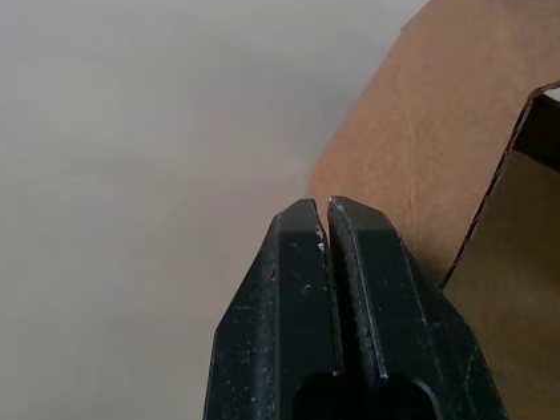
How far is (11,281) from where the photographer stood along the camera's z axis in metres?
0.11

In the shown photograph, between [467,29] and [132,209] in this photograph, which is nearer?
[467,29]

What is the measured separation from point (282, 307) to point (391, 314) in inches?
0.51

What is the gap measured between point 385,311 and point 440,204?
2.9cm

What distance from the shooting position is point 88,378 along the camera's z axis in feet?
0.35

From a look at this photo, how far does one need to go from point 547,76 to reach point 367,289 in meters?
0.04

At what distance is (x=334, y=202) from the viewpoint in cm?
8.6

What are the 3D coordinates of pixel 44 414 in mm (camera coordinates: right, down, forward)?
(-45, 39, 100)

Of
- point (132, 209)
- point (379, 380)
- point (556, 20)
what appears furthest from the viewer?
point (132, 209)

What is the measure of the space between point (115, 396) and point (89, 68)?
0.10 m

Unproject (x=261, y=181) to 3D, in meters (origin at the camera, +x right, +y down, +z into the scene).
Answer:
(-0.006, -0.009, 0.157)

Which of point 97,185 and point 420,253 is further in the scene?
point 97,185

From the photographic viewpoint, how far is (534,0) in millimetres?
87

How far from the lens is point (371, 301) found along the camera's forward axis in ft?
0.21

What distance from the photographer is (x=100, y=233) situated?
0.13m

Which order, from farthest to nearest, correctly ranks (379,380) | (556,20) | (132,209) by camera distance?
1. (132,209)
2. (556,20)
3. (379,380)

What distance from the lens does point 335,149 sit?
0.484ft

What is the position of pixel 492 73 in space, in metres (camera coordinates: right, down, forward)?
(0.035, -0.022, 0.085)

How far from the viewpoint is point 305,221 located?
0.255 ft

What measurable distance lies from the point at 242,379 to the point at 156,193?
0.09 m

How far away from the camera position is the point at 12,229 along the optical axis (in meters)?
0.12

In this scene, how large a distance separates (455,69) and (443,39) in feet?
0.04

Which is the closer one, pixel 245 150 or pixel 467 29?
pixel 467 29
